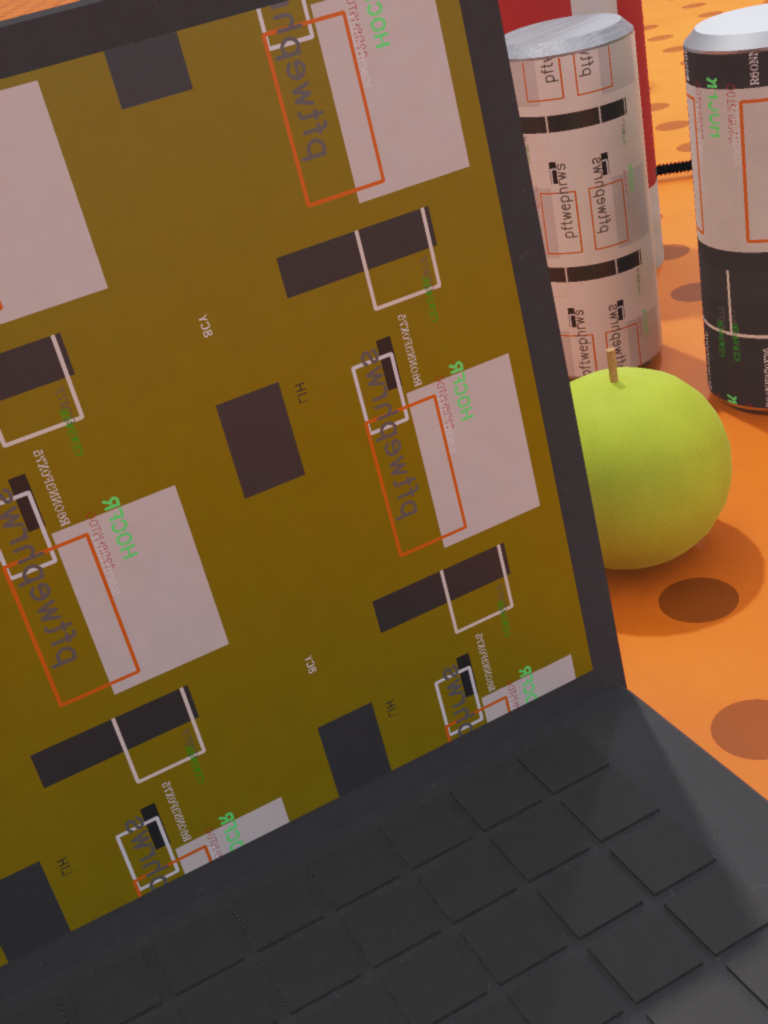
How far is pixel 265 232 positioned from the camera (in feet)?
0.799

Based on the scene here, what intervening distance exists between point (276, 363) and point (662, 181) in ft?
1.725

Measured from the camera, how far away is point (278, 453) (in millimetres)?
258

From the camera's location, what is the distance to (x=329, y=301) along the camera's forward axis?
0.831ft

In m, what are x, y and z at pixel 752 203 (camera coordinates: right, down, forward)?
(0.122, -0.102, 0.409)

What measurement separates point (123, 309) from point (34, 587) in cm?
5.7

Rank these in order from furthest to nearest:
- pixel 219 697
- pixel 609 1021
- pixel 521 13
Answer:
pixel 521 13
pixel 219 697
pixel 609 1021

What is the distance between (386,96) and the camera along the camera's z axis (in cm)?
24.6

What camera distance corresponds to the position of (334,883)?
27.7 centimetres

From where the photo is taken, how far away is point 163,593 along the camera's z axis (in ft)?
0.841

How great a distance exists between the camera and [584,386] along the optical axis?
1.206 ft

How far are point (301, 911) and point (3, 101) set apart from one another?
0.576 feet

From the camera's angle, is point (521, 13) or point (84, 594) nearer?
point (84, 594)

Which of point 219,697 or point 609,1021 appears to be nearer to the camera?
point 609,1021

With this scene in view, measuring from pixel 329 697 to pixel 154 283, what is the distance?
101mm

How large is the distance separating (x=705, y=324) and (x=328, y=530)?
23.8 centimetres

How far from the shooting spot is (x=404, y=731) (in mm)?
292

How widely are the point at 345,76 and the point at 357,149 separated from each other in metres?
0.014

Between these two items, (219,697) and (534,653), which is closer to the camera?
(219,697)

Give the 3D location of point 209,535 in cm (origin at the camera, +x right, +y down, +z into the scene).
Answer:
(-3.6, 0.5, 25.7)

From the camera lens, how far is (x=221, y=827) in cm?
27.8

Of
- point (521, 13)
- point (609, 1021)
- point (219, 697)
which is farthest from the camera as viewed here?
point (521, 13)

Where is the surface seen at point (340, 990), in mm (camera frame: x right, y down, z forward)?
(-9, 98, 252)
